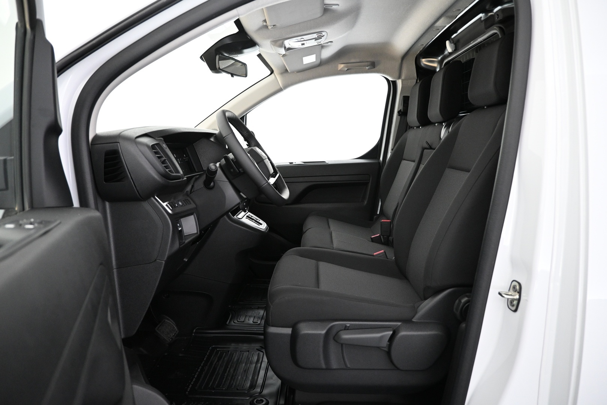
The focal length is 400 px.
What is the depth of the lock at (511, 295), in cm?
99.3
